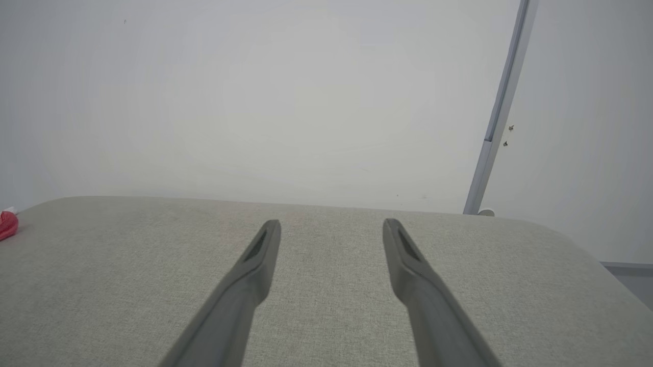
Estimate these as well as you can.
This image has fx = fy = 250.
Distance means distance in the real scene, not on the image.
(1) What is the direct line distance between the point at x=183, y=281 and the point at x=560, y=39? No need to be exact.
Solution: about 820 mm
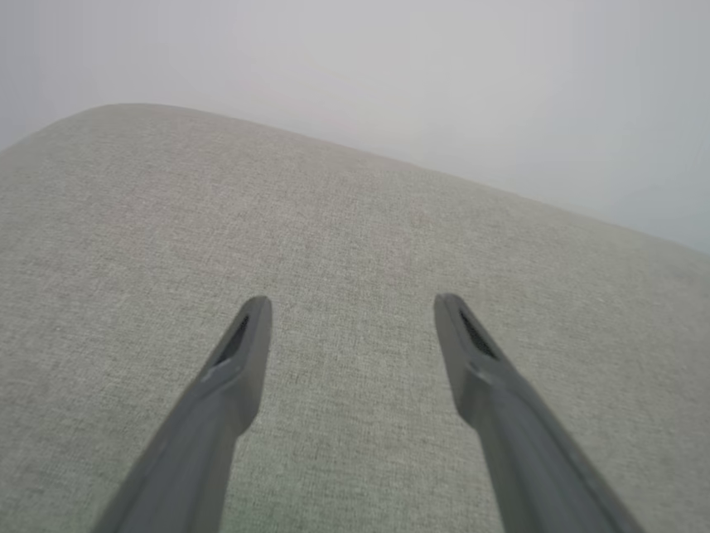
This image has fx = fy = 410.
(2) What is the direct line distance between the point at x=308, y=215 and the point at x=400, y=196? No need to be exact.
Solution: about 89 mm
